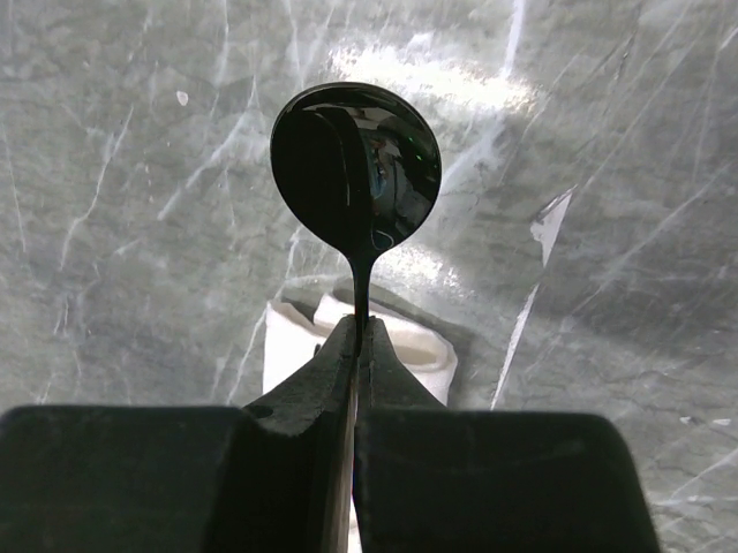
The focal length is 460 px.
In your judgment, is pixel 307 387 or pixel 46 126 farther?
pixel 46 126

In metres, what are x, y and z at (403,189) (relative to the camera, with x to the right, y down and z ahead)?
(0.006, -0.021, 0.114)

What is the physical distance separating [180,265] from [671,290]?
9.12 inches

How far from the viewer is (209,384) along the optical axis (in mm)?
270

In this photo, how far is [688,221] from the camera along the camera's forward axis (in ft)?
0.499

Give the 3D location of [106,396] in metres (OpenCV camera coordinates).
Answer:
(-0.191, 0.087, 0.317)

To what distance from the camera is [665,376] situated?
170 millimetres

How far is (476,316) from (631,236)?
0.066 meters

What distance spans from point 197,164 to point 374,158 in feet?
0.484

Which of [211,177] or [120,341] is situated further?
[120,341]

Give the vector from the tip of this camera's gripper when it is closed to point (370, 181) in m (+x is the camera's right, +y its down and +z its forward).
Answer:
(0.004, -0.041, -0.036)

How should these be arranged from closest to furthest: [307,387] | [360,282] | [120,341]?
1. [307,387]
2. [360,282]
3. [120,341]

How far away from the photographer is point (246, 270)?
23.3 cm

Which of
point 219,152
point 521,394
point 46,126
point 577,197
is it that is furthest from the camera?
point 46,126

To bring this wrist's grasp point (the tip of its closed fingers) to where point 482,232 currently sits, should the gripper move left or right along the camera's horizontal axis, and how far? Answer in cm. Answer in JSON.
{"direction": "right", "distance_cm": 4.7}

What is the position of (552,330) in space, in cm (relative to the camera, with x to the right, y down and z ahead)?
(7.0, 2.2, 18.1)

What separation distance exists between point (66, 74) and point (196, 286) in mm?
132

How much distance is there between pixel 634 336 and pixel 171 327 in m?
0.240

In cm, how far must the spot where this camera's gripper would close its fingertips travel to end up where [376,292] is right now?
5.8

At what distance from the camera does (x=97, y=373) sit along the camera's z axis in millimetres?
313

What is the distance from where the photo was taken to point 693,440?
17.3cm

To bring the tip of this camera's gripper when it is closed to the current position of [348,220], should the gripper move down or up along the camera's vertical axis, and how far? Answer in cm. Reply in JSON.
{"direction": "up", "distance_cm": 3.3}

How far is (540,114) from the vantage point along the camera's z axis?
0.160 m

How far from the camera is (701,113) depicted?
142mm

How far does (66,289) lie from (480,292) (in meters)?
0.271

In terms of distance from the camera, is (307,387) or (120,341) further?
(120,341)

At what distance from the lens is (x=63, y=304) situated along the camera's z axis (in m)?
0.303
